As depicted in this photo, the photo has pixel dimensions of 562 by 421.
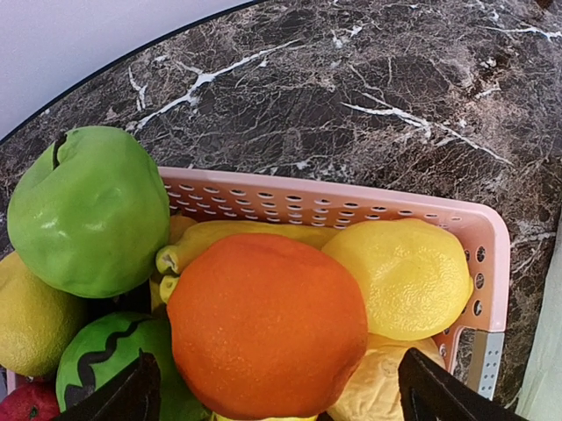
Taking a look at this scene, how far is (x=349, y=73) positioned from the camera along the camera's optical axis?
0.822ft

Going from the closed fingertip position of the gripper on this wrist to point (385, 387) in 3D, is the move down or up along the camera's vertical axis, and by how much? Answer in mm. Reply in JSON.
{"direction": "down", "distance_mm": 33}

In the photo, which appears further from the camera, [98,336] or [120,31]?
[120,31]

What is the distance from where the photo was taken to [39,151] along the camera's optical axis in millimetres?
272

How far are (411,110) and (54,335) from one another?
300 millimetres

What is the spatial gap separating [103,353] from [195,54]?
0.281m

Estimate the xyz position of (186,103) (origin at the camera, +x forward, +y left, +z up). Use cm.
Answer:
(26.0, 8.1, 10.1)

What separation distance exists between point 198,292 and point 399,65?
272 mm

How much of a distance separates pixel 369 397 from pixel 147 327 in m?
0.111

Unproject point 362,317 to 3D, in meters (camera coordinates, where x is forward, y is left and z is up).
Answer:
(0.092, -0.029, -0.035)

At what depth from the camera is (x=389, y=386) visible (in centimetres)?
12.5

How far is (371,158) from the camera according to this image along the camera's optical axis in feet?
0.751

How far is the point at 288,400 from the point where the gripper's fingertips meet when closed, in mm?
18

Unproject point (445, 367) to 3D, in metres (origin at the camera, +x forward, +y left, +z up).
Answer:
(0.144, -0.103, -0.093)

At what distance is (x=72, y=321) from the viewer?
12.1 centimetres

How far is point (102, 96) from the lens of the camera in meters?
0.277

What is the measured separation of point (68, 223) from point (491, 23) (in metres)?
0.454

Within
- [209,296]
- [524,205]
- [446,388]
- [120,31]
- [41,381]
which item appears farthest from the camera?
[120,31]

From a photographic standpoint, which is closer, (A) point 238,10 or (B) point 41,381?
(B) point 41,381

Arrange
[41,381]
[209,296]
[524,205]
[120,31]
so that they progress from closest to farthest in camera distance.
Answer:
[209,296], [41,381], [524,205], [120,31]

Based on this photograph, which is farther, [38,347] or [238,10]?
[238,10]

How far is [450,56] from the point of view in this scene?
0.247 meters

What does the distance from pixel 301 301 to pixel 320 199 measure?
7.3 cm

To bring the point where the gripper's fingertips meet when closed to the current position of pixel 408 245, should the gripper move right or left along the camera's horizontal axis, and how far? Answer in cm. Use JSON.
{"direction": "right", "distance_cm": 5.8}

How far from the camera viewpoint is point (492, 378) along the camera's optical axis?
0.107 metres

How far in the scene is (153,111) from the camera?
0.262m

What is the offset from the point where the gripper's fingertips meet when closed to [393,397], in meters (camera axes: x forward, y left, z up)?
(0.030, -0.057, -0.038)
